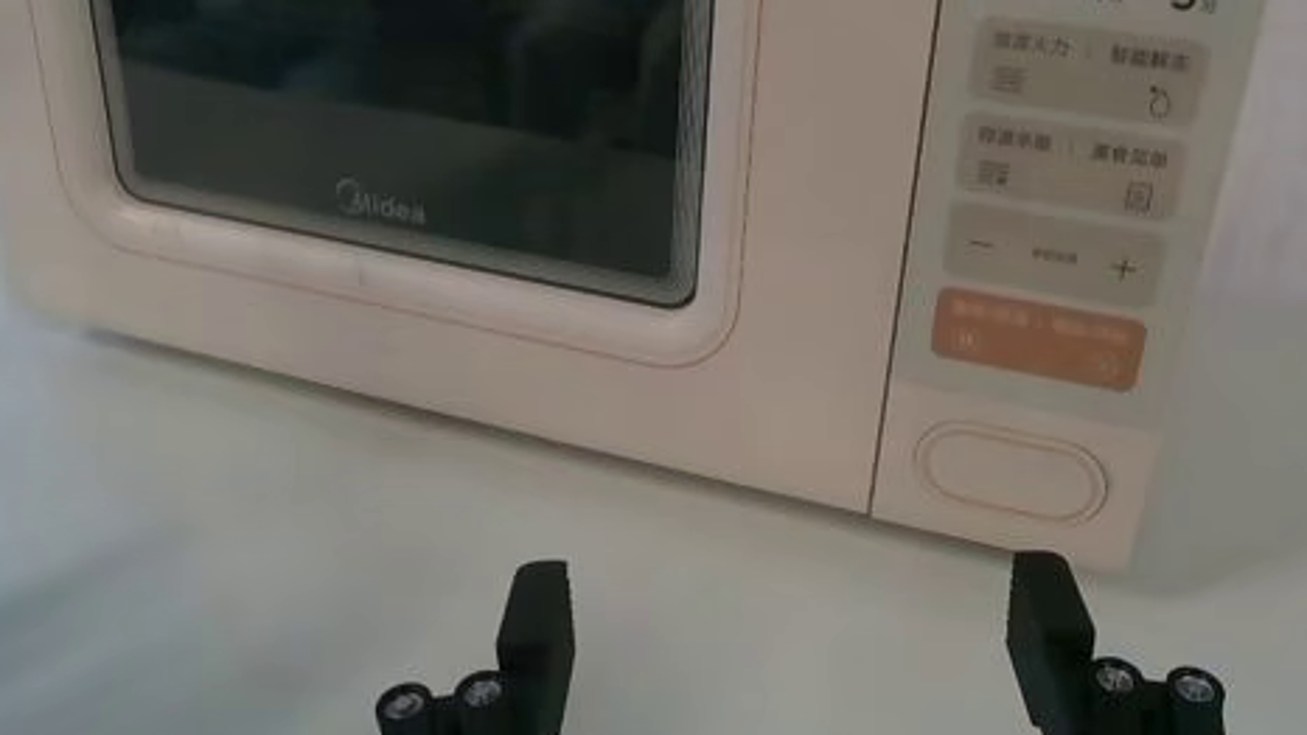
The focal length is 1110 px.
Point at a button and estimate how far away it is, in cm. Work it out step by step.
Pixel: (1013, 469)
Edge pixels: (919, 452), (1105, 492)
Size in the image = sqrt((1105 - 919)**2 + (492 - 452)**2) = 190 px
Real size ~ 5.5 cm
Distance = focal length * real size / size in the image = 1110 * 5.5 / 190 = 32.1 cm
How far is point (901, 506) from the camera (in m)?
0.347
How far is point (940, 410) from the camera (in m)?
0.330
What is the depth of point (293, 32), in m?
0.357
